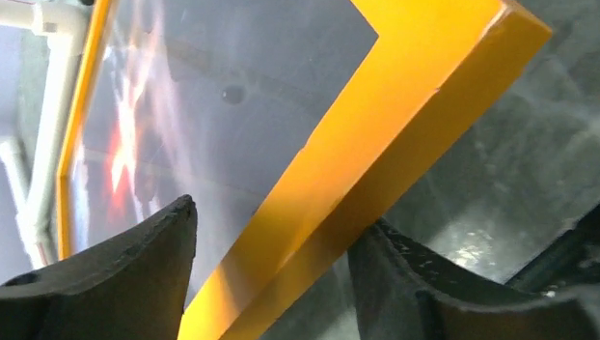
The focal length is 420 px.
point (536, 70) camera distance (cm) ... 14.0
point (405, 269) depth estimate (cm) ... 8.5
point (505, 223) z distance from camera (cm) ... 15.3
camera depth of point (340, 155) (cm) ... 10.5
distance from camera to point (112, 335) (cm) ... 7.9
